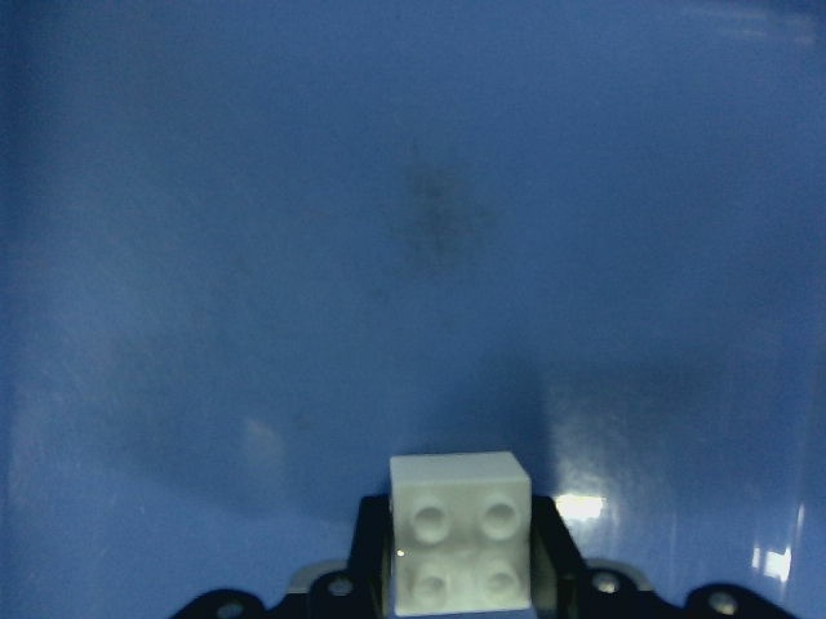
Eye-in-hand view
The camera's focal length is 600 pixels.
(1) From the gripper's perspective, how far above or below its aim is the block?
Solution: up 16mm
